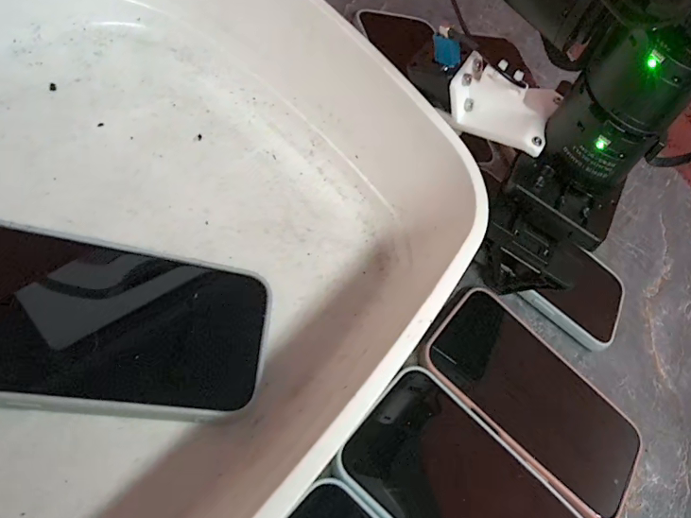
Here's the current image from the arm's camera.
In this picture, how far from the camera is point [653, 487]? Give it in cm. 38.9 cm.
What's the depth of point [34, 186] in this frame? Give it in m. Close to 0.368 m.
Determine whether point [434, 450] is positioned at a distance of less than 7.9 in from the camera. No.
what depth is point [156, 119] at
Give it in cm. Estimated at 41.2 cm.
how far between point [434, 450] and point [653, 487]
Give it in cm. It's about 16.1 cm.
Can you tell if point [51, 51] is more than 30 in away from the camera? No.
